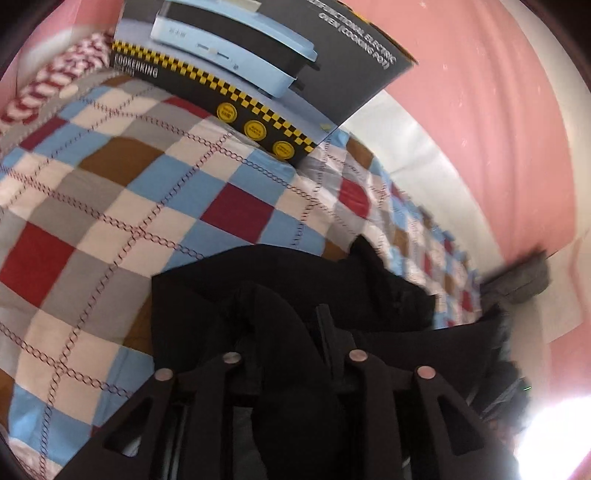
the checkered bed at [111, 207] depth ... 17 centimeters
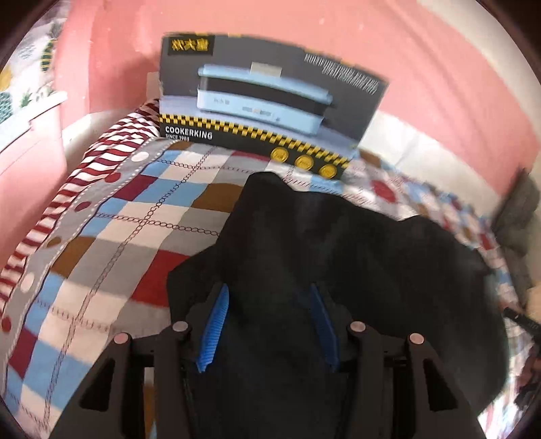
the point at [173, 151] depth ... 35 centimeters
